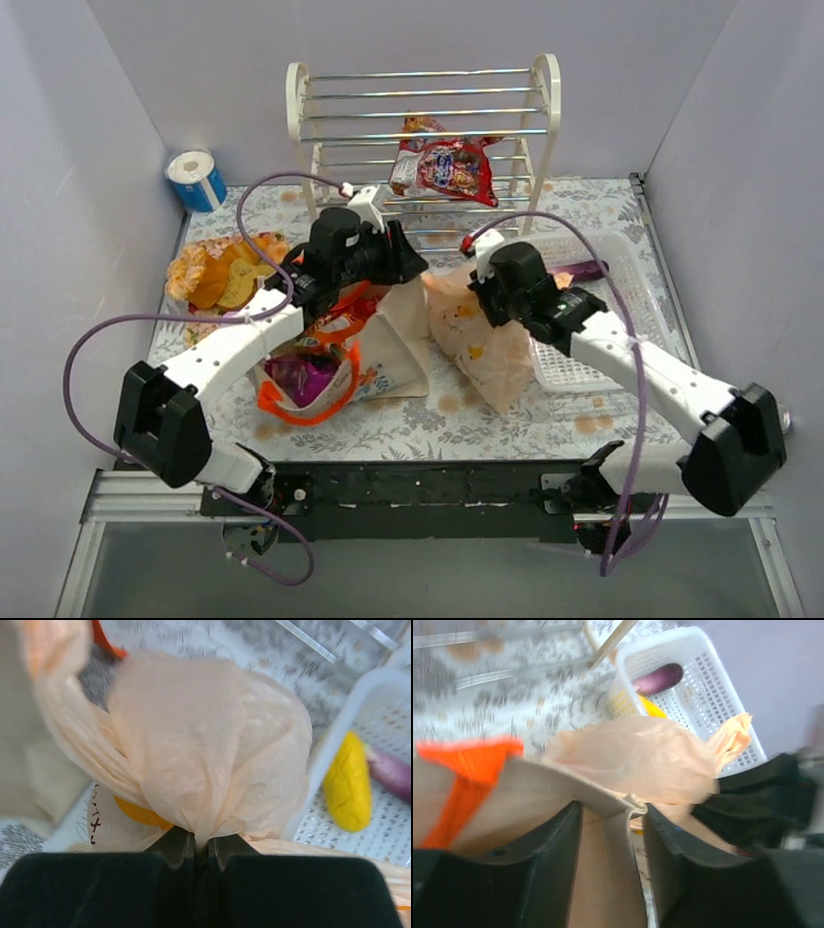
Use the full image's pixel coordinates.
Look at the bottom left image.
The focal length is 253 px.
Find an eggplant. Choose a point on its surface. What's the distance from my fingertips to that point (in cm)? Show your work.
Where the fingertips would meet: at (203, 809), depth ≈ 14.9 cm
Eggplant: at (391, 774), depth ≈ 28.7 cm
Ahead = object depth - fingertip depth = 28.7 - 14.9 = 13.8 cm
Right of the fingertips ≈ 21.6 cm
Down from the fingertips ≈ -2.2 cm
Total distance = √(ahead² + right² + down²) = √(13.8² + 21.6² + (-2.2)²) = 25.7 cm
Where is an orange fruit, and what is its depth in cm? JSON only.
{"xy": [138, 812], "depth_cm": 13.6}
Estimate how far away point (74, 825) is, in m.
0.283
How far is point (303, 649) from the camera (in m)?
0.313
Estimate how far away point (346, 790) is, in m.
0.271
